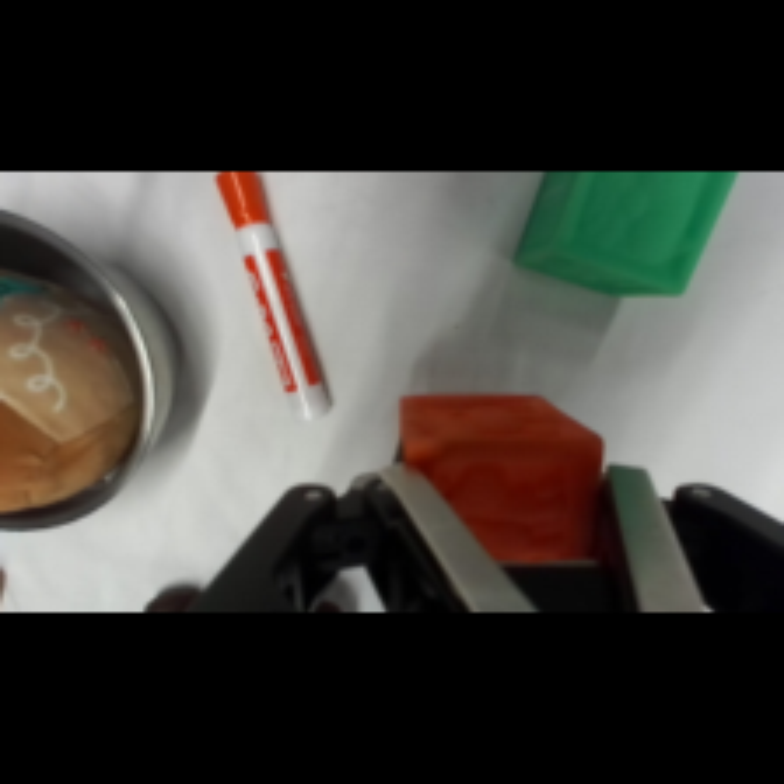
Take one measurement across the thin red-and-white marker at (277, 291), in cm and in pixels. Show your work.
Real size ≈ 1.6 cm
Edge pixels: (257, 298), (290, 287)
Size in the image = √((290 - 257)² + (298 - 287)²) = 35 px
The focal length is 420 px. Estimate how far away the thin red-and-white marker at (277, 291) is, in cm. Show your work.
Depth = focal length × real size / size in the image = 420 × 1.6 / 35 = 19.2 cm
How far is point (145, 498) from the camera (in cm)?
23.7
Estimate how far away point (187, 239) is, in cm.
20.6
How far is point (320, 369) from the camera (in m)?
0.218
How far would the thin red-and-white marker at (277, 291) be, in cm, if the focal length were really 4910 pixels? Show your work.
Depth = focal length × real size / size in the image = 4910 × 1.6 / 35 = 224.5 cm
